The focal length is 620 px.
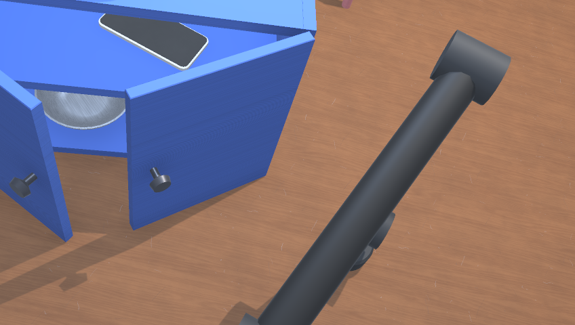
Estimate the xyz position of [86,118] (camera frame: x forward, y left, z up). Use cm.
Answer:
(98.8, 32.2, 7.0)

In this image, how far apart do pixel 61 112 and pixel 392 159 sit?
0.59m

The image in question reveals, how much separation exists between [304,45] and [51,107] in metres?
0.46

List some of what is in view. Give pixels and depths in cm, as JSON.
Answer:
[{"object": "phone", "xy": [158, 38], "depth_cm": 88.4}]

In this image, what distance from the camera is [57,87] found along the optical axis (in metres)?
0.83

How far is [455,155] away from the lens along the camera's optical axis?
1129 mm

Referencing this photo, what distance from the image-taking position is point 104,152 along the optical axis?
3.199 ft

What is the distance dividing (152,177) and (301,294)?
0.953 ft

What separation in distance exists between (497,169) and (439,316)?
31.9 centimetres

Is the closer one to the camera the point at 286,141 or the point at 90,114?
the point at 90,114

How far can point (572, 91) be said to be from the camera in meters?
1.27

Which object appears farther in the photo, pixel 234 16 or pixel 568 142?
pixel 568 142

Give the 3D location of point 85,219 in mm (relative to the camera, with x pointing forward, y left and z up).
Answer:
(925, 302, -86)

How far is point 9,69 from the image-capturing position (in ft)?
2.69

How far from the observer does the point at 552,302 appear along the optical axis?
1018 mm

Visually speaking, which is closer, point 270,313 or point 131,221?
point 270,313

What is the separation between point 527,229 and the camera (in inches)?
42.49

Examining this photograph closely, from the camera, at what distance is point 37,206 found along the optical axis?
854 millimetres
